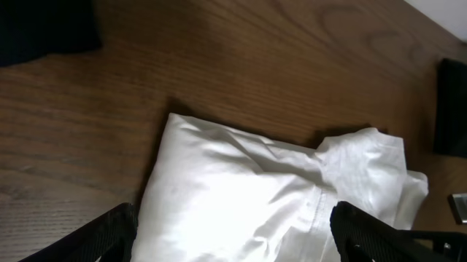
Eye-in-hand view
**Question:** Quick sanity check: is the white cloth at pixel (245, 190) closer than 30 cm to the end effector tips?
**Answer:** yes

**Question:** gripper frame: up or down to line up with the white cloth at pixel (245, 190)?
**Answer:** down

